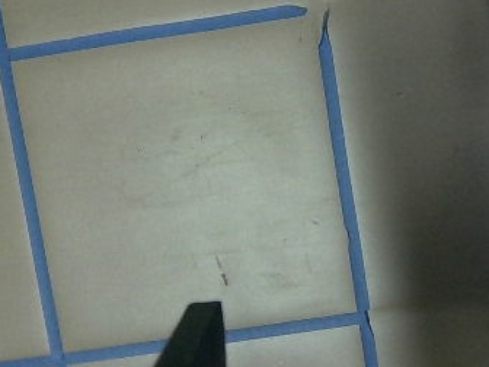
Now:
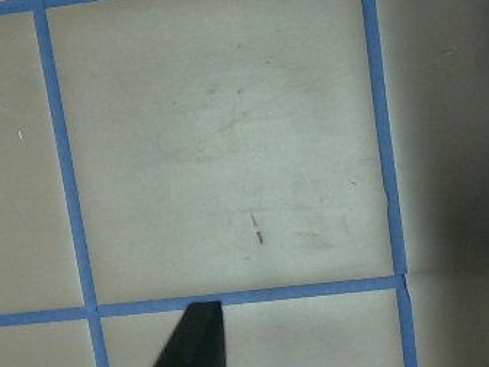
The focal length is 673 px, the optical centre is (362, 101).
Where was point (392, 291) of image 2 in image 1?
[355, 328]
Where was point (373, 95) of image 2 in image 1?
[332, 137]
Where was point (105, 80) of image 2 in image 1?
[70, 130]
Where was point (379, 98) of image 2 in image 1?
[337, 140]
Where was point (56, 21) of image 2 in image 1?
[20, 73]
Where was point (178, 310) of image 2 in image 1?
[144, 354]
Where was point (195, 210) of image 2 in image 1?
[161, 255]
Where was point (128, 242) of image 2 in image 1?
[94, 289]
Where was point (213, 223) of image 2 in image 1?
[178, 267]
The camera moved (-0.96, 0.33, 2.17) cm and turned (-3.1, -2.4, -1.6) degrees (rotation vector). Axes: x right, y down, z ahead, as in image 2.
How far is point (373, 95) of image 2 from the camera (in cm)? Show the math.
Match in image 1: (332, 137)
Lens distortion: small
Without the rotation = (332, 137) rotated by (3.1, 2.4, 1.6) degrees = (360, 100)
Disparity in x = 360 - 373 = -13 px
Pixels from centre = 360 - 362 = -2 px
Depth = (focal length × move right - pixels from centre × move ahead) / disparity = (673 × (-0.96) - (-2) × 2.17) / (-13) = (-646.08 - (-4.34)) / (-13) = -641.74 / (-13) = 49.4 cm
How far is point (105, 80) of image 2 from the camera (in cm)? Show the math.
Match in image 1: (70, 130)
Lens distortion: small
Without the rotation = (70, 130) rotated by (3.1, 2.4, 1.6) degrees = (103, 86)
Disparity in y = 86 - 80 = 6 px, too small to triangulate
Depth by eye ≈ 49.6 cm
